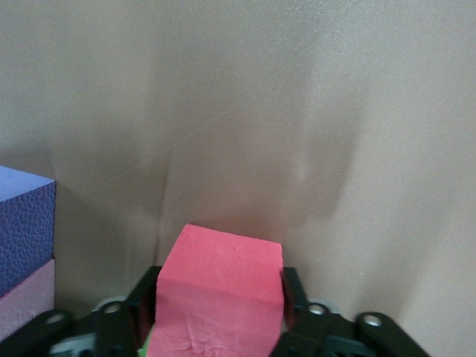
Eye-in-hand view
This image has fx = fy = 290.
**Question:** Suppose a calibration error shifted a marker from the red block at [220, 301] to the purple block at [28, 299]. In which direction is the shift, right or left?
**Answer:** left

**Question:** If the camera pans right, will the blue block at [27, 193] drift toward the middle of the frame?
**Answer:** no

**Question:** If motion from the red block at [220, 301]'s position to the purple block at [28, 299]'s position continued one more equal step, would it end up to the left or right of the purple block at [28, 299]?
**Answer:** left

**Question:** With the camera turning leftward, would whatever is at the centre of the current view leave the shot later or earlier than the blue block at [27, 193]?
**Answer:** earlier

